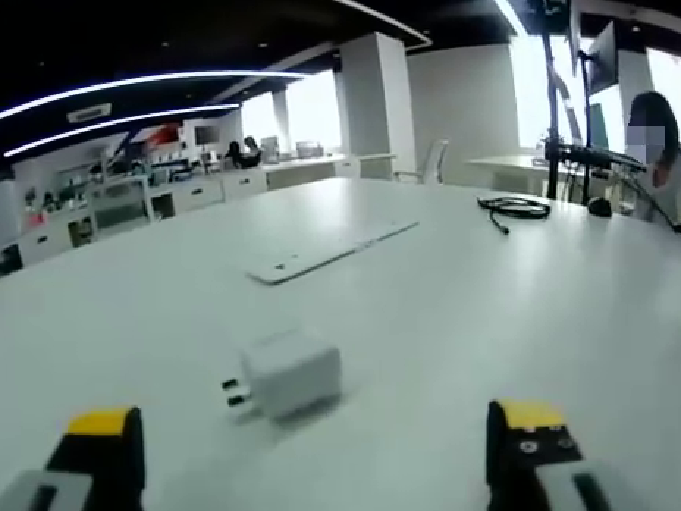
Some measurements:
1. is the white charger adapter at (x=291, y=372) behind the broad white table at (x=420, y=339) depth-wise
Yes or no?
no
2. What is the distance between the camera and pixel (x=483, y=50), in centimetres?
It's about 385.8 centimetres away.
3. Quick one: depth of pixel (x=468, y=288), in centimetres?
Estimated at 28.1 centimetres.
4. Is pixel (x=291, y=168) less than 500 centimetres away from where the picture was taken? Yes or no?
yes
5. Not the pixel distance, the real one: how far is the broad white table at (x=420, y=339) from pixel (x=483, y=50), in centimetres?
It comes to 551.6 centimetres.
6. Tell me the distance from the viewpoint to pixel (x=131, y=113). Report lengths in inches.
About 191.8 inches.
